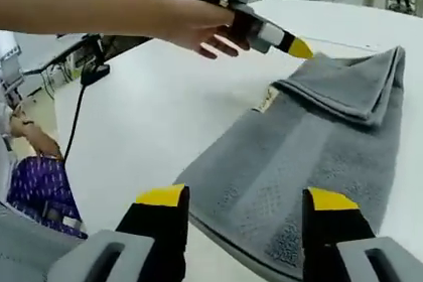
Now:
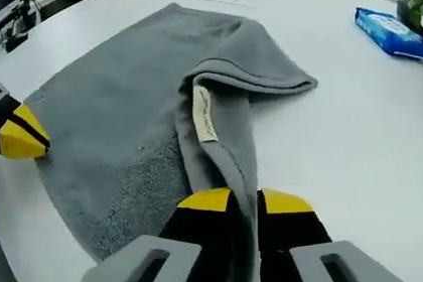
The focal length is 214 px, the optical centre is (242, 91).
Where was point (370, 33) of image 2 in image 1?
out of view
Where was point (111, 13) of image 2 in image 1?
hidden
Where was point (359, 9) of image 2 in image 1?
out of view
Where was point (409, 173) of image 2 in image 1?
out of view
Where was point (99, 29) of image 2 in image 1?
[235, 75]
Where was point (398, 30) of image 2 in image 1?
out of view
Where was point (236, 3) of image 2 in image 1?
[370, 50]
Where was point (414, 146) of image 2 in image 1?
out of view
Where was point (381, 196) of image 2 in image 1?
out of view
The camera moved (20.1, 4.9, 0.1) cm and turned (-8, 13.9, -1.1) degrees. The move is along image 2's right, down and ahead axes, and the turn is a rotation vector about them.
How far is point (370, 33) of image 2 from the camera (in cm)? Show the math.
In image 1: out of view, so can't triangulate
Depth ≈ 35.5 cm
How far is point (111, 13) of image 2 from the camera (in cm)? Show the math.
In image 1: hidden, so can't triangulate
Depth ≈ 44.7 cm
